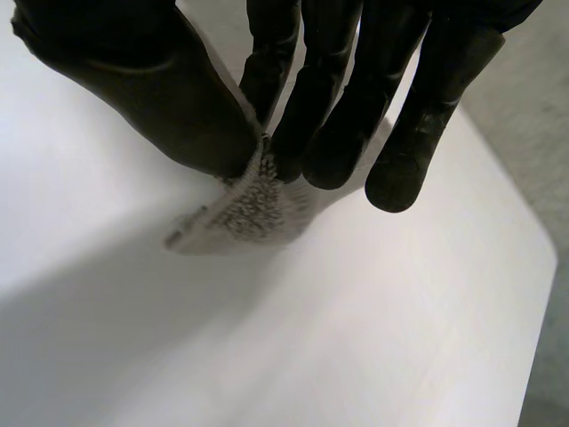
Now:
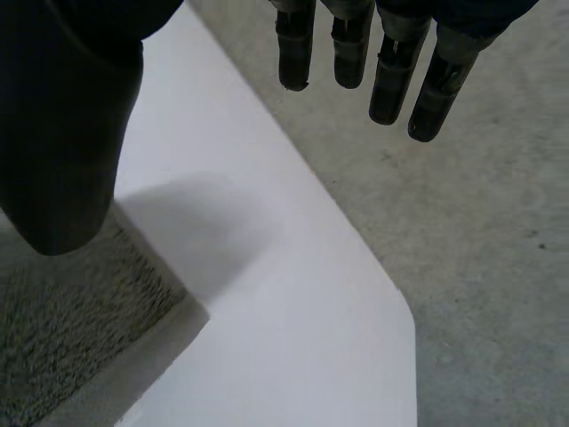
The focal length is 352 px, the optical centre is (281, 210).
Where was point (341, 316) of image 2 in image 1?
[485, 235]
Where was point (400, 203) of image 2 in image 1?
[558, 152]
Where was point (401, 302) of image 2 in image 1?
[545, 241]
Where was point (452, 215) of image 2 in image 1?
out of view
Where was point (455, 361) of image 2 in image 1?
out of view
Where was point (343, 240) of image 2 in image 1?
[494, 182]
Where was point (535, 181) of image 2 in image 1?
out of view
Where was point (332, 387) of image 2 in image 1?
[473, 274]
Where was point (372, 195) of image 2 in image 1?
[529, 144]
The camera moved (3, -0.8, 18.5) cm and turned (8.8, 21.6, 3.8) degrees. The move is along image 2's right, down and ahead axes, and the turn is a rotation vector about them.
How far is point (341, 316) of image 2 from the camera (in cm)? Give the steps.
Same point in image 1: (485, 235)
Lens distortion: small
Corrected for the turn = (485, 235) rotated by (-8.8, -21.6, -3.8) degrees = (338, 276)
Disparity in y = 276 - 316 = -40 px
Pixels from centre = 276 - 210 = 66 px
Depth = (focal length · move down - pixels from centre · move ahead) / disparity = (352 · (-0.8) - 66 · 18.5) / (-40) = (-281.6 - 1221) / (-40) = -1502.6 / (-40) = 37.6 cm
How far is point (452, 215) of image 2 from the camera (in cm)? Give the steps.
Same point in image 1: out of view, so can't triangulate
Depth by eye ≈ 51.9 cm
